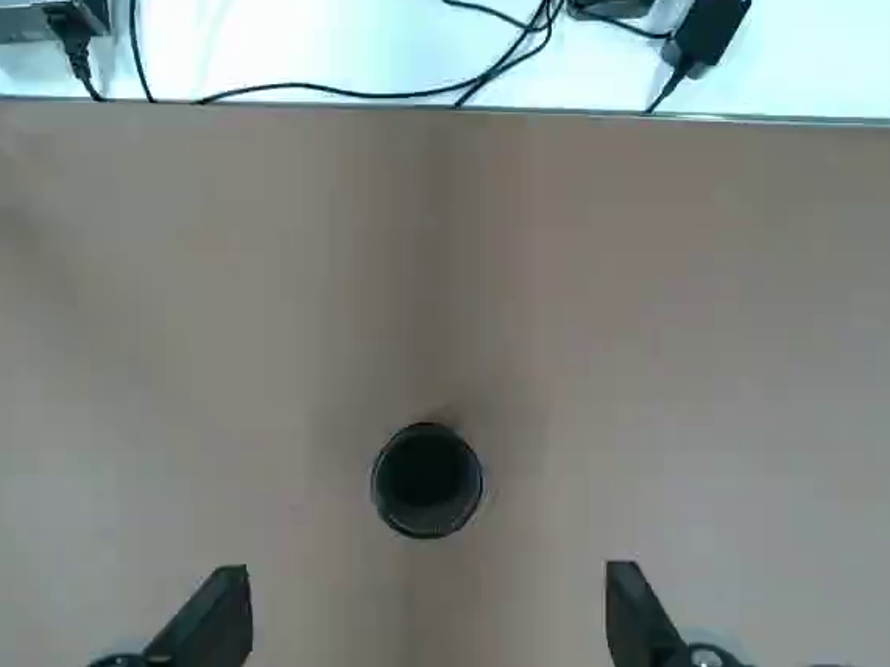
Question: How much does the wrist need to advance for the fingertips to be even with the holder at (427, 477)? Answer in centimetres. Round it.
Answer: 39 centimeters forward.

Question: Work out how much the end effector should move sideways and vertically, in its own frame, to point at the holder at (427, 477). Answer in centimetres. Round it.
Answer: Move 3 centimeters to the left and 10 centimeters down.

